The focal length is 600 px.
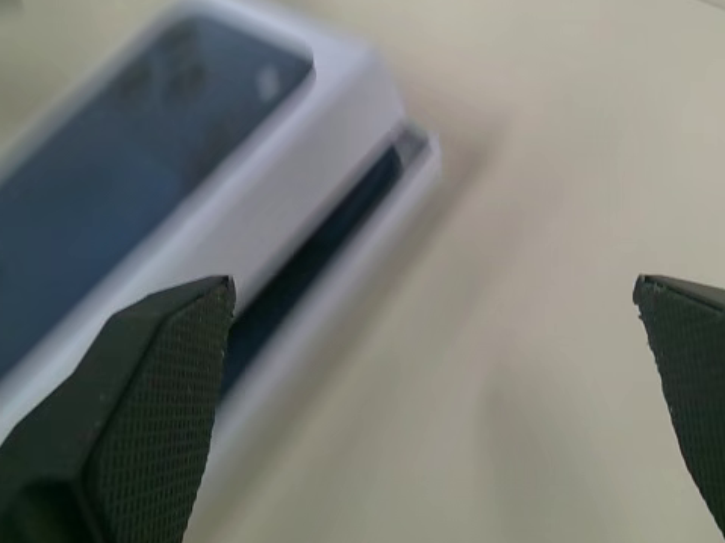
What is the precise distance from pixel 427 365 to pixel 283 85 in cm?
8.8

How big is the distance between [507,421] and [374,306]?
5.3 centimetres

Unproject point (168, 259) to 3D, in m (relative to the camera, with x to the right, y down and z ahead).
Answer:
(-0.047, -0.003, 0.146)

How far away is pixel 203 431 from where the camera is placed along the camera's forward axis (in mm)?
84

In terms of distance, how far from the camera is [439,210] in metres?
0.19

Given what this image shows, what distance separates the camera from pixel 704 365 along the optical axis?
80 mm

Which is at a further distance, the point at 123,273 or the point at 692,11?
the point at 692,11

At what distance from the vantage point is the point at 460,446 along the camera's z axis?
151mm

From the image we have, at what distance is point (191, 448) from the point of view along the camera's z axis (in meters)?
0.08

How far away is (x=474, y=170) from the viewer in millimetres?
194

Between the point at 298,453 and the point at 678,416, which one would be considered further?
the point at 298,453

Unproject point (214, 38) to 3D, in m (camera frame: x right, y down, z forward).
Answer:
(-0.045, -0.071, 0.179)

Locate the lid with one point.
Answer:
[74, 161]

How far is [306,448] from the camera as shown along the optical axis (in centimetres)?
16.4

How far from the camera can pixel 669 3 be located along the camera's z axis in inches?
8.33

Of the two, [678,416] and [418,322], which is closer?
[678,416]

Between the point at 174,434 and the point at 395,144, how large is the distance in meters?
0.14

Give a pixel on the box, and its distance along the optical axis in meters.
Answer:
[347,266], 0.179 meters

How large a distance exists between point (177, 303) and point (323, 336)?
99 mm
